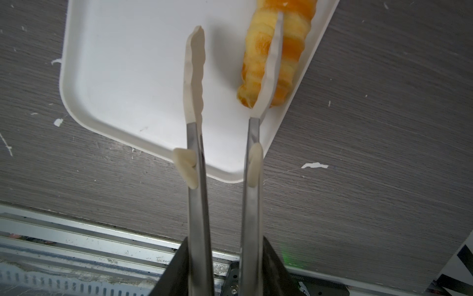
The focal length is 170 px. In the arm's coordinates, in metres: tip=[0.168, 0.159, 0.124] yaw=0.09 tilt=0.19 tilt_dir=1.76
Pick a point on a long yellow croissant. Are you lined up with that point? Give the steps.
Long yellow croissant: at (260, 32)
Where the gripper would land: (226, 166)
Error right in the image ≈ 0.029 m
Error up in the image ≈ 0.125 m
Image right, in the arm's axes = (cos(yaw), sin(yaw)) = (cos(0.09), sin(0.09)) = (0.996, 0.090)
Image up, in the arm's axes = (-sin(yaw), cos(yaw)) = (-0.090, 0.996)
Move = error right × image right + error up × image up = 0.029 × (0.996, 0.090) + 0.125 × (-0.090, 0.996) = (0.018, 0.127) m
Goal = tip + move = (0.168, 0.159) + (0.018, 0.127) = (0.186, 0.286) m
Length of the move = √(0.018² + 0.127²) = 0.128 m
Lined up (within 0.02 m)? 0.128 ≥ 0.02, so no
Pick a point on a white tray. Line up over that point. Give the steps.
White tray: at (122, 67)
Where the gripper would land: (226, 166)
Error right in the image ≈ -0.106 m
Error up in the image ≈ 0.104 m
Image right, in the arm's axes = (cos(yaw), sin(yaw)) = (cos(0.09), sin(0.09)) = (0.996, 0.090)
Image up, in the arm's axes = (-sin(yaw), cos(yaw)) = (-0.090, 0.996)
Move = error right × image right + error up × image up = -0.106 × (0.996, 0.090) + 0.104 × (-0.090, 0.996) = (-0.115, 0.094) m
Goal = tip + move = (0.168, 0.159) + (-0.115, 0.094) = (0.053, 0.253) m
Length of the move = √((-0.115)² + 0.094²) = 0.149 m
Already lined up (within 0.02 m)? 0.149 ≥ 0.02, so no
